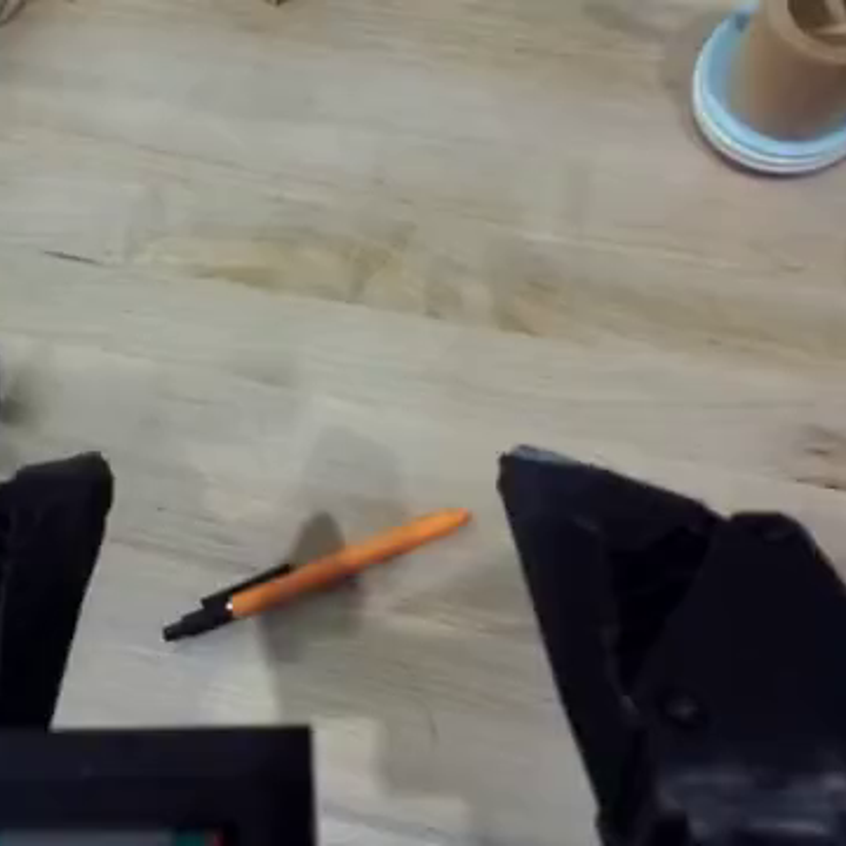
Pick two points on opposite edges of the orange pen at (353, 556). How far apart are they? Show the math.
Physical span ≈ 14.4 cm
Edges: (166, 629), (468, 513)
Span in the image = √((468 − 166)² + (629 − 513)²) = 324 px
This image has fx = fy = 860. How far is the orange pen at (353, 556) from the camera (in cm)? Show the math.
Distance = focal length × physical span ÷ span in the image = 860 × 14.4 ÷ 324 = 38.2 cm
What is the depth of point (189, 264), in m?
0.43
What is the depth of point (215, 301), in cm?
42.2
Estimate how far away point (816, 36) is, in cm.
33.5
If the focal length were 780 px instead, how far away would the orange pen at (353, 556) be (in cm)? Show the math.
Distance = focal length × physical span ÷ span in the image = 780 × 14.4 ÷ 324 = 34.7 cm
